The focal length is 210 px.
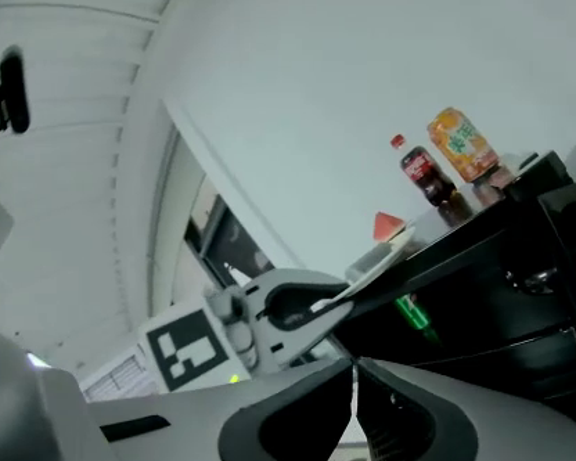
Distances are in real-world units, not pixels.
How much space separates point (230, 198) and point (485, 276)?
924 millimetres

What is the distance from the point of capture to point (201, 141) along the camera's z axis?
3.242 ft

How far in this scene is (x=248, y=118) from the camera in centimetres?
74.1

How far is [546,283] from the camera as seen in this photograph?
3.57 inches

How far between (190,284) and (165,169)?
102.8cm

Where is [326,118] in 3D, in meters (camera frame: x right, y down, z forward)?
(0.089, -0.307, 0.541)

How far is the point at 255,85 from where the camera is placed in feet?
2.269

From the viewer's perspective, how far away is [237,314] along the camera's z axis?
18.0 cm

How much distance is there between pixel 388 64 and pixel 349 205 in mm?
374

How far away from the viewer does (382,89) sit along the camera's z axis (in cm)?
41.8

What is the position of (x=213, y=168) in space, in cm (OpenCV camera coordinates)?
(-33.5, -27.6, 95.8)

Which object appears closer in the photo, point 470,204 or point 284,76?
point 470,204

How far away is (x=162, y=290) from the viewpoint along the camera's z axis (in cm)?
248.2

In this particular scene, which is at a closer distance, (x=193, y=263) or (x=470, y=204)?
(x=470, y=204)

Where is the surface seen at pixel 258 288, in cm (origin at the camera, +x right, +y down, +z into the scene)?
(-3.2, 5.8, 21.2)

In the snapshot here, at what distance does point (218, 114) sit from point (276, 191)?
45.3 centimetres

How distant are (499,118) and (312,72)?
490mm

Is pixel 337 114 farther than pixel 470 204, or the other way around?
pixel 337 114

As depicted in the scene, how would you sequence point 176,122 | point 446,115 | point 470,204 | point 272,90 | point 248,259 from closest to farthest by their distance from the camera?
point 470,204, point 446,115, point 272,90, point 176,122, point 248,259

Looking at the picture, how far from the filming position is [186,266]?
6.268 feet

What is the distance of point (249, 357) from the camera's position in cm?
16.1

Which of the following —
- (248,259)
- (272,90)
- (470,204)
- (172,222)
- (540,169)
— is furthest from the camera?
(172,222)

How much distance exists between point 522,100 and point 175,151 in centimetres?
188.5
